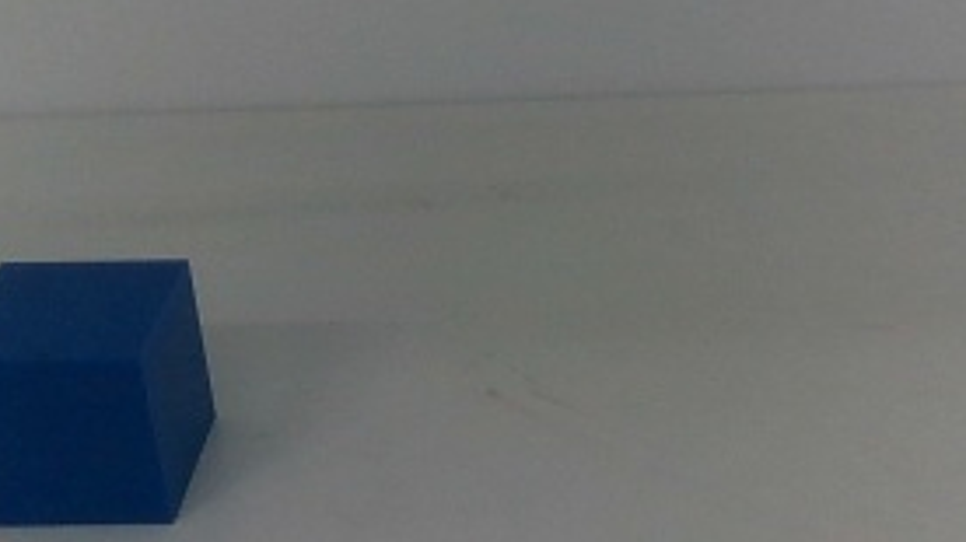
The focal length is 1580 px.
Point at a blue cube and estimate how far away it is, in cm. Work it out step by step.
Position in the image: (71, 365)
Edge pixels: (70, 262), (76, 521)
Size in pixels = sqrt((76 - 70)**2 + (521 - 262)**2) = 259 px
True size ~ 6.8 cm
Depth = focal length * true size / size in pixels = 1580 * 6.8 / 259 = 41.5 cm
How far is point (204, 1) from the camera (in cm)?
63.4
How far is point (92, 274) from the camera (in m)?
0.42
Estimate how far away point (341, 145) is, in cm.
61.4
